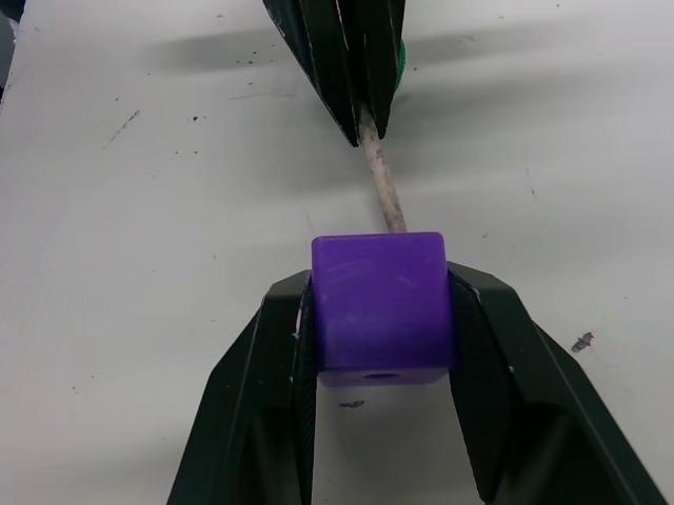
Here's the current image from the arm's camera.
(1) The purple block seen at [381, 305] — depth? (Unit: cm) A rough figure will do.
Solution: Approximately 8 centimetres
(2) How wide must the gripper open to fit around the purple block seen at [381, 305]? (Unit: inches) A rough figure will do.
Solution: Approximately 1 inch
